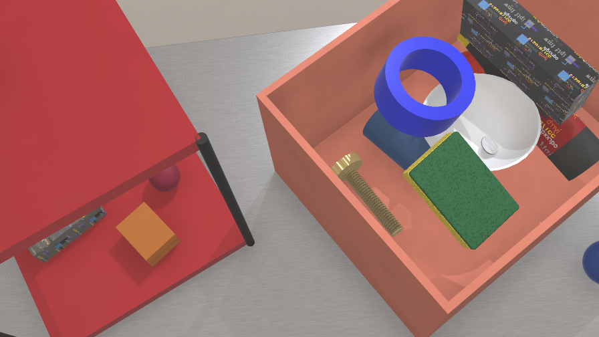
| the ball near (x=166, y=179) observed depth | 848 mm |
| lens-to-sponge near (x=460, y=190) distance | 714 mm |
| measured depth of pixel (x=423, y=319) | 703 mm |
